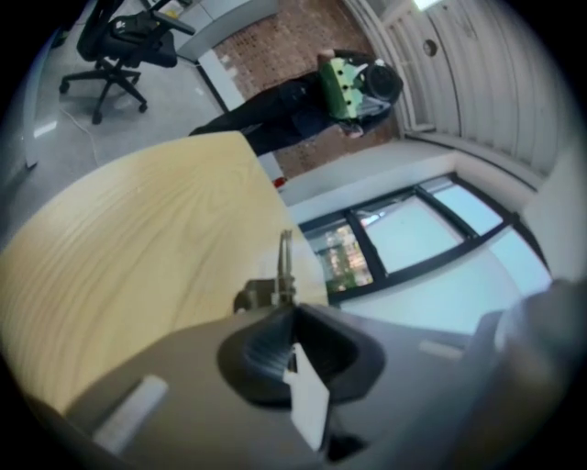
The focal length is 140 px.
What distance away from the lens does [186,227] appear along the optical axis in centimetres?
11.3

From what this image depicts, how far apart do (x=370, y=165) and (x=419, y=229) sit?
925mm

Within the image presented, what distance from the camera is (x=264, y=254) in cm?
23.4

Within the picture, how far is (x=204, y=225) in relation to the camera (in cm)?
13.5

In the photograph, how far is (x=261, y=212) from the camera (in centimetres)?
27.6

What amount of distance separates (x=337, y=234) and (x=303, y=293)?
1306 millimetres

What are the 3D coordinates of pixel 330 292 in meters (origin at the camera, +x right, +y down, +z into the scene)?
(0.240, 0.386, 0.862)

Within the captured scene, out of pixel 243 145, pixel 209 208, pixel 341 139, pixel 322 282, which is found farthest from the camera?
pixel 341 139

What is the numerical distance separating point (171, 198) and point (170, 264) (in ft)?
0.205

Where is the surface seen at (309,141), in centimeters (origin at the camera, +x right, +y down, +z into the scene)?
(24.4, -149.1, 198.2)

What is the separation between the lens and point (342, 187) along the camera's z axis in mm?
1309

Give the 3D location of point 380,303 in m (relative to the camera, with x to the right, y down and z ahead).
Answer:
(0.568, 0.459, 0.775)

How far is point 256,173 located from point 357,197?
1328mm

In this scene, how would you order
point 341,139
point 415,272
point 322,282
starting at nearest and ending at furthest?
point 322,282, point 415,272, point 341,139

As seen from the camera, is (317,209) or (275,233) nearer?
(275,233)

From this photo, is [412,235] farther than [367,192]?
No

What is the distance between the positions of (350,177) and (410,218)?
763 mm

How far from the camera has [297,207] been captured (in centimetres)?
145.6

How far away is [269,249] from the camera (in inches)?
10.06

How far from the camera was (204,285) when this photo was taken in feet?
0.368

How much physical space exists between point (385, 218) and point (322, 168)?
130.4 centimetres

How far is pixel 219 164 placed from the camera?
7.50 inches

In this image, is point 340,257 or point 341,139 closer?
point 340,257
